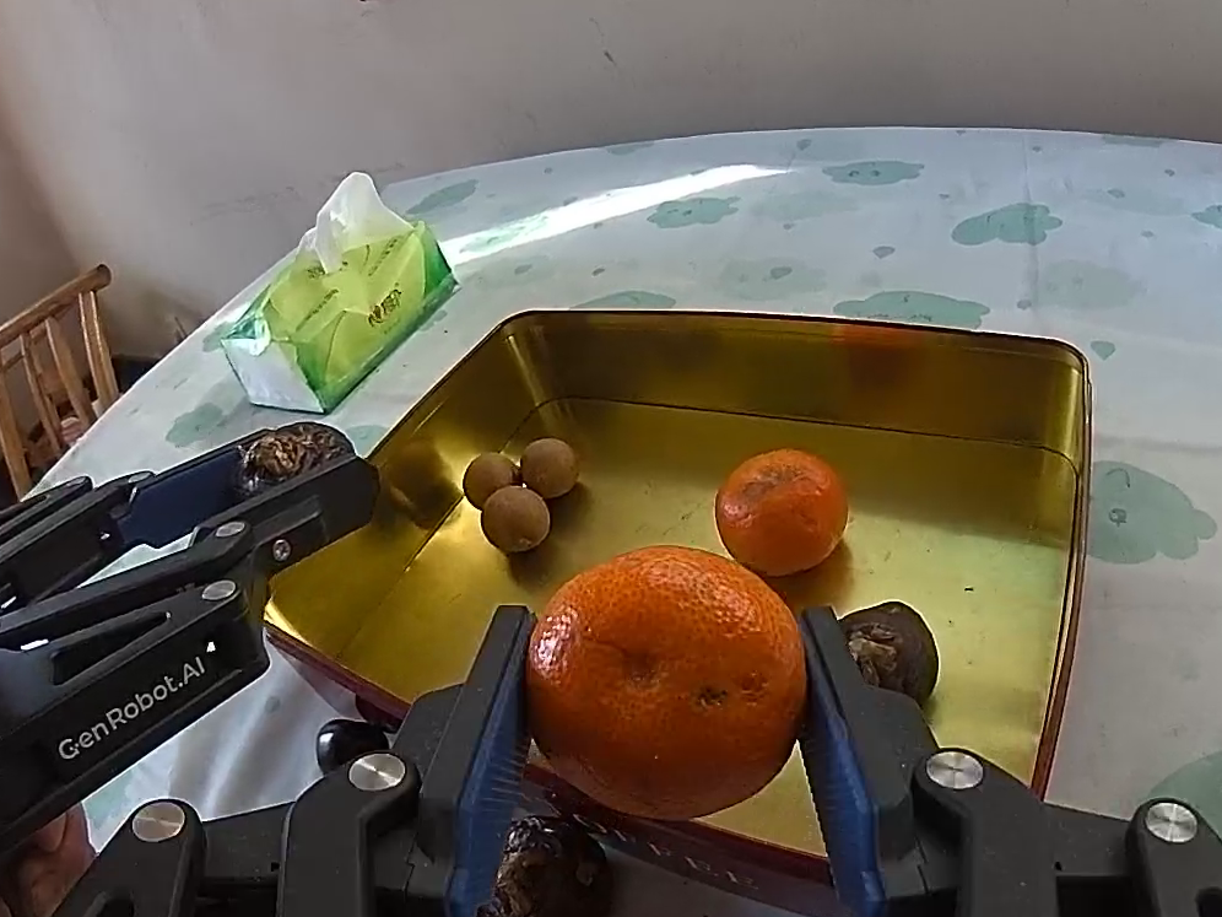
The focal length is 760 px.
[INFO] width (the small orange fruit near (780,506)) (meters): 0.04
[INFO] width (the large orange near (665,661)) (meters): 0.04
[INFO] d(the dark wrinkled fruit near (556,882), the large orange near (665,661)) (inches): 4
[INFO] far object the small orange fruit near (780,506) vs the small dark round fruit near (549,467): small dark round fruit
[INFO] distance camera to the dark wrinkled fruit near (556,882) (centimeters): 16
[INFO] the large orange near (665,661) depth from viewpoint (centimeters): 10
